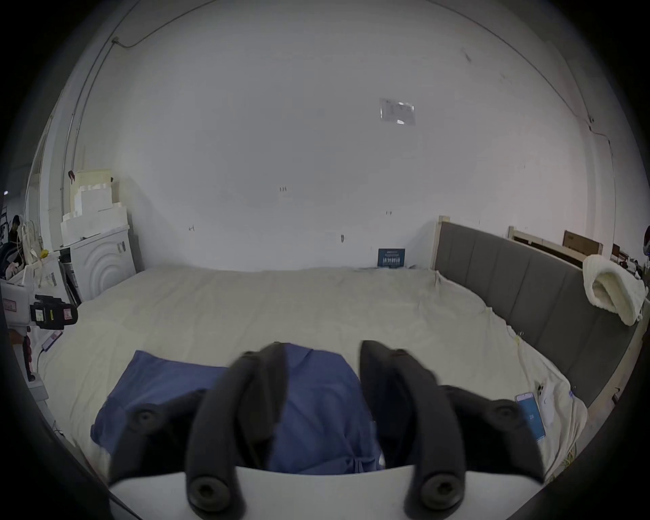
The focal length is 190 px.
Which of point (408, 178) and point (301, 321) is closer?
point (301, 321)

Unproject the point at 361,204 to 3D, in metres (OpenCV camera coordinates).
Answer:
(0.203, -0.319, 1.052)

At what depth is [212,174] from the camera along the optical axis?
963 millimetres

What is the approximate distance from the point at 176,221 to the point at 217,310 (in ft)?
2.78

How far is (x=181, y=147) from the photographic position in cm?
88.6

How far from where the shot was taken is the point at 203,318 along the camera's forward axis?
23.33 inches

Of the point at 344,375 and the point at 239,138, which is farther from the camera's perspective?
the point at 239,138

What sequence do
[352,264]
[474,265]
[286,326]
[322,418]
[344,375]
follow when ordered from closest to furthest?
[322,418], [344,375], [286,326], [474,265], [352,264]

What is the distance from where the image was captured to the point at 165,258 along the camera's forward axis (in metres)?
1.11

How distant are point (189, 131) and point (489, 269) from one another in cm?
179.9

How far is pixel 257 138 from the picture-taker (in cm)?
91.4

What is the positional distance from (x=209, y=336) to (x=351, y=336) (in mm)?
446

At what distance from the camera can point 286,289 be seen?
2.808 feet

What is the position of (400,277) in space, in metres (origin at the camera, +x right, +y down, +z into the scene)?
(0.390, 0.086, 0.947)

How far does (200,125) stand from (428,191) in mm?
1500

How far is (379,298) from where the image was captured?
2.473ft

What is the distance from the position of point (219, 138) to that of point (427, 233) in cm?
141.5

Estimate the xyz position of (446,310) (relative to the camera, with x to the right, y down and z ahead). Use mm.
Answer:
(457, 190, 618)

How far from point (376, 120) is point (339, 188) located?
47.7 centimetres

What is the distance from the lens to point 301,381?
38.5cm

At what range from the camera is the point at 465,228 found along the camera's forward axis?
0.77 meters

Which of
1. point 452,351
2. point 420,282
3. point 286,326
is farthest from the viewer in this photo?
point 420,282

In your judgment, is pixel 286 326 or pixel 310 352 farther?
pixel 286 326
